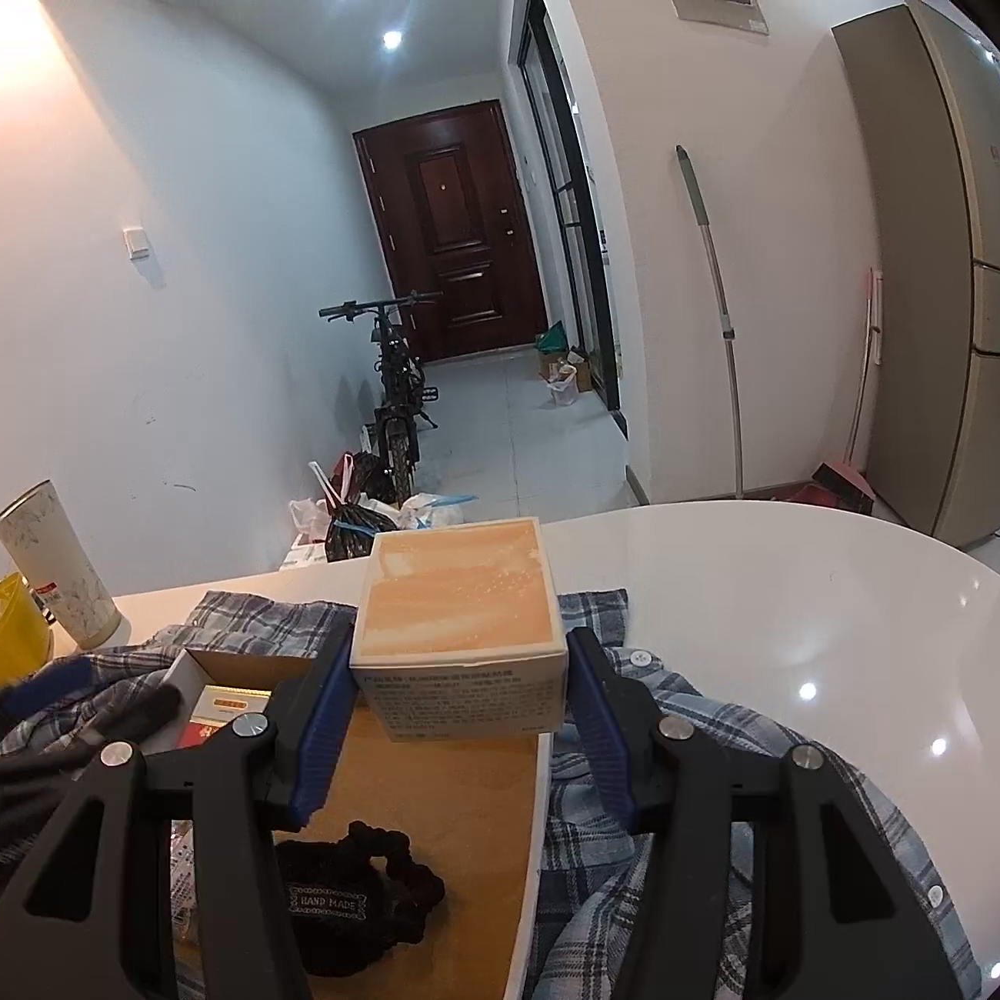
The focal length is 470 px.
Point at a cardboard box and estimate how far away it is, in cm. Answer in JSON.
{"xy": [457, 644], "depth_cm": 10.4}
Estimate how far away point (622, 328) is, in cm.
140.8
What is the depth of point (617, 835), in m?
0.17
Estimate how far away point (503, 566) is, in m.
0.12
